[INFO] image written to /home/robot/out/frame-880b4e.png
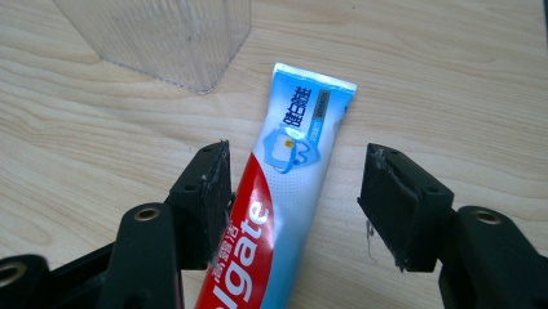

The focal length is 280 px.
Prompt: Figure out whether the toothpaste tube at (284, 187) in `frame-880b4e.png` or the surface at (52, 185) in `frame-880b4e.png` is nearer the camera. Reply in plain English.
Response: The toothpaste tube at (284, 187) in `frame-880b4e.png` is closest.

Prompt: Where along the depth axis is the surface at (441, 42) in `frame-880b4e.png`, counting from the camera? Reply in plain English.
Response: About 0.225 meters.

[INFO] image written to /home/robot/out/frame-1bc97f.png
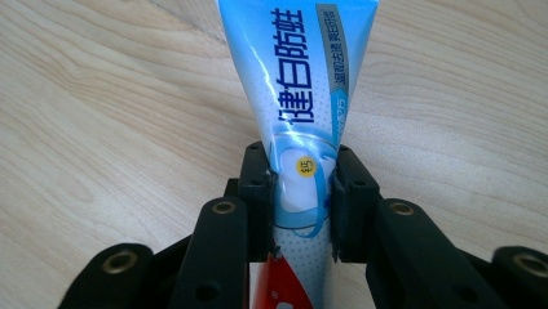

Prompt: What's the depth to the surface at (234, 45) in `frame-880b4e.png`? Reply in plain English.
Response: The depth is 0.206 meters.

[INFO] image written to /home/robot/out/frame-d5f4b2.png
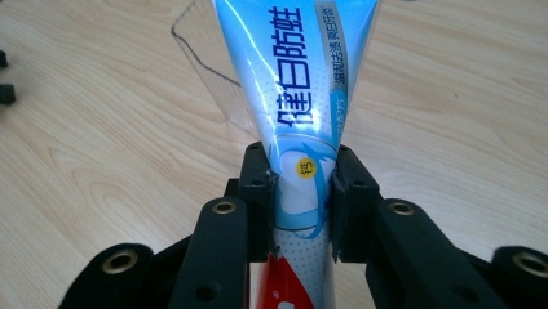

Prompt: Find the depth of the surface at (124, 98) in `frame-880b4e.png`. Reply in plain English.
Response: The surface at (124, 98) in `frame-880b4e.png` sits about 0.201 meters away.

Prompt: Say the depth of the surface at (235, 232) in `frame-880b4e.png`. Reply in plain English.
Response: I'd estimate 0.130 meters.

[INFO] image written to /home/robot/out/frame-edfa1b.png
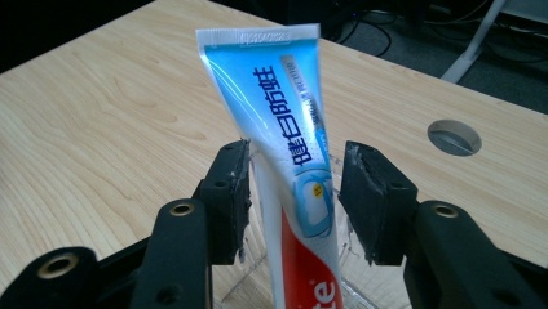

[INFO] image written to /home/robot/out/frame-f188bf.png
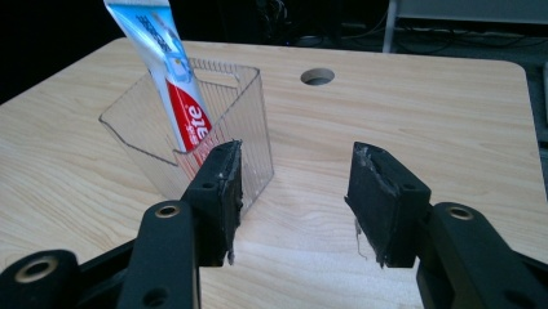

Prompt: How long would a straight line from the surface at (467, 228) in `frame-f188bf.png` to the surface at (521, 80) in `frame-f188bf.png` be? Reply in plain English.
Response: About 0.389 meters.

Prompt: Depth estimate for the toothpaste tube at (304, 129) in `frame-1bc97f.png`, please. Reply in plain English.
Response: 0.084 meters, roughly.

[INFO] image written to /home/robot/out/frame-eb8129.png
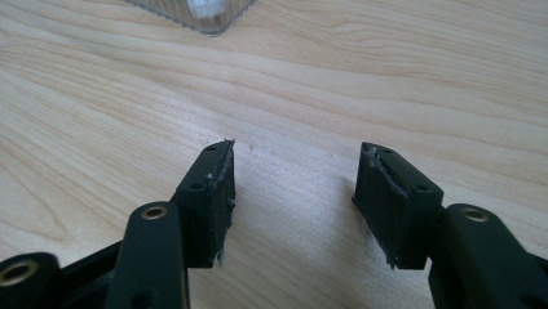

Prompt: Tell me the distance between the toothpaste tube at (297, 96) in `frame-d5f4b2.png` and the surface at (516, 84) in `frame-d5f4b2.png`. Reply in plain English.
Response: It comes to 0.268 meters.

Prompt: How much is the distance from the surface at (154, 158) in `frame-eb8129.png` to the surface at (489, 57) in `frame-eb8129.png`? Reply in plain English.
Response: Looks like 0.174 meters.

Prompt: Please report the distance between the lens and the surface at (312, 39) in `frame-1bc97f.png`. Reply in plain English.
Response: 0.087 meters, roughly.

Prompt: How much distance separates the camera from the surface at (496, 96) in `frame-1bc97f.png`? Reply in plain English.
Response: Close to 0.158 meters.

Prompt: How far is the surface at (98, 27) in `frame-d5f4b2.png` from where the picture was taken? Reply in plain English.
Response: Depth: 0.373 meters.

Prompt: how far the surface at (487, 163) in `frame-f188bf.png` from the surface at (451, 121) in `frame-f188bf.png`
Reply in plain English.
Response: Approximately 0.063 meters.

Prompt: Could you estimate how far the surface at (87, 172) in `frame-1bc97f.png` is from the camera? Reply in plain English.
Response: Roughly 0.169 meters.

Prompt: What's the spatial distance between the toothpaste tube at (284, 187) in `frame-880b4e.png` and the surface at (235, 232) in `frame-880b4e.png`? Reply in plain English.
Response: That's roughly 0.033 meters.

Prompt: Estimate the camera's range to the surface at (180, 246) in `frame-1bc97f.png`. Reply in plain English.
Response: 0.069 meters or so.

